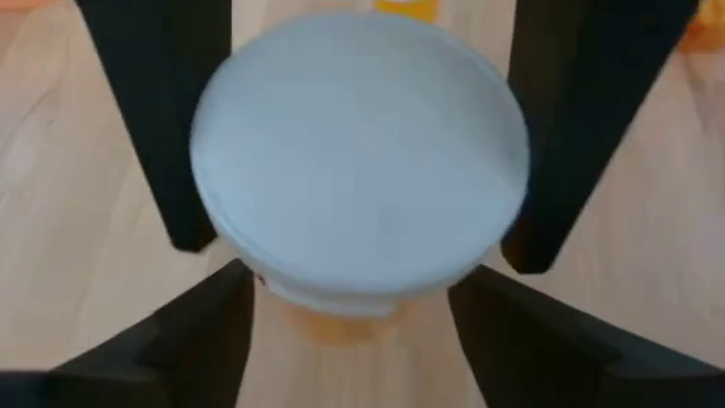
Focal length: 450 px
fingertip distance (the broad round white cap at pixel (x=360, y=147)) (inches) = 2
